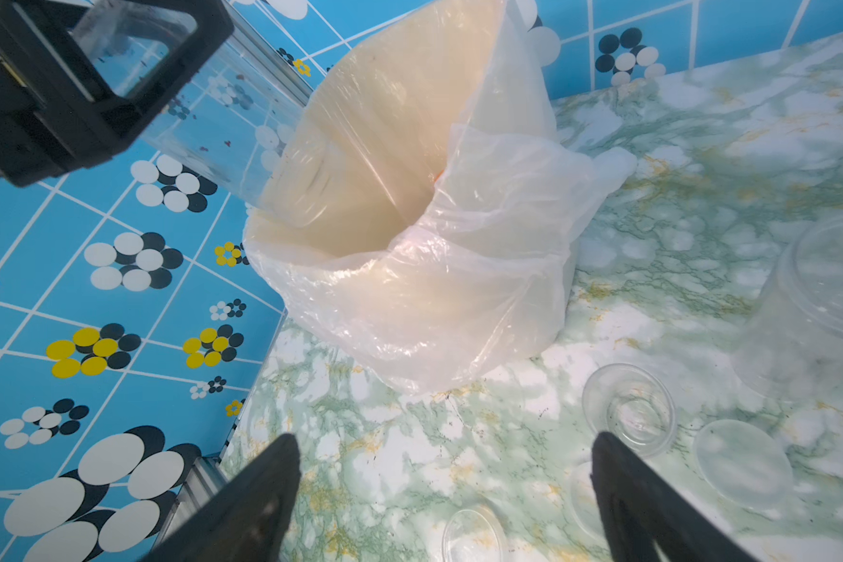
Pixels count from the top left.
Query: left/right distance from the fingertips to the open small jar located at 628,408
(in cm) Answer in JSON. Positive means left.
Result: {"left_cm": -17.5}
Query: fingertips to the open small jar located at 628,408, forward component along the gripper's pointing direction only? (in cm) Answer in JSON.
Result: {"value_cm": 15.0}
